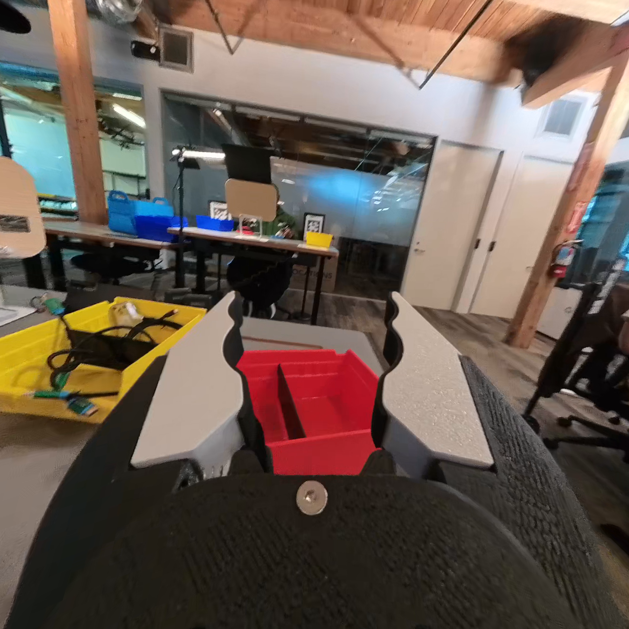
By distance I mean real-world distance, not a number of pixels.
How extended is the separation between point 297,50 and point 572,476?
187.88 inches

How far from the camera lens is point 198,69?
3305mm

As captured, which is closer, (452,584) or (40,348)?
(452,584)

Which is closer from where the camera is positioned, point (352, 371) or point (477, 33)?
point (352, 371)

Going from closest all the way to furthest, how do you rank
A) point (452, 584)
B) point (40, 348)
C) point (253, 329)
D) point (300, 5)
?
1. point (452, 584)
2. point (40, 348)
3. point (253, 329)
4. point (300, 5)

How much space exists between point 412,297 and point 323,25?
12.118 ft

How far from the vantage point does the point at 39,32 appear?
3161mm

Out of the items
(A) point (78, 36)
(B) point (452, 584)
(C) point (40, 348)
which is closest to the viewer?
(B) point (452, 584)

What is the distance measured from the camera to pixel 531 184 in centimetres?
380.5

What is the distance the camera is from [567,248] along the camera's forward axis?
8.770 ft

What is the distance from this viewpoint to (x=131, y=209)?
204.9 centimetres

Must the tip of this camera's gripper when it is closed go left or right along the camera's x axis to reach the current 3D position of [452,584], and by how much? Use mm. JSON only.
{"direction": "right", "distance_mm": 21}

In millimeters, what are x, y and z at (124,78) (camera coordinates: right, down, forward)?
(-2385, -2964, 3309)

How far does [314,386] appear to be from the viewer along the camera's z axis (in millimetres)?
521

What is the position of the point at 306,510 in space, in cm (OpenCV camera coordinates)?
(-0.1, 3.8, 5.1)

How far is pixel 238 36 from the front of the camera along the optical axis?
3172 millimetres

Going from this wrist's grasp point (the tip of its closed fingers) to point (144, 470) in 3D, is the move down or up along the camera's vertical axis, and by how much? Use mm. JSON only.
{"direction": "down", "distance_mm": 48}

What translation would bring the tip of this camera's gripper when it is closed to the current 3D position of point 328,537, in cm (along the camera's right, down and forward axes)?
(0.3, 5.1, -10.8)

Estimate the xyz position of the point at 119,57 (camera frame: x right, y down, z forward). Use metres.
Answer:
(-2.389, -3.149, 3.237)

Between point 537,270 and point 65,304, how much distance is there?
12.769 feet

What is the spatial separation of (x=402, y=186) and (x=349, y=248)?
114.8 cm

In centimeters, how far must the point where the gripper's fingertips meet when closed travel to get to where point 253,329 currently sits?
68.8

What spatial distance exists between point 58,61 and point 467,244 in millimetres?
5003

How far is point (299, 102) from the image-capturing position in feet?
11.30

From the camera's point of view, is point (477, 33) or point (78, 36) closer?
point (78, 36)

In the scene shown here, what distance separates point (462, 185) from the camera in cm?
382.6

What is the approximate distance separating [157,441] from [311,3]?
466.0 centimetres
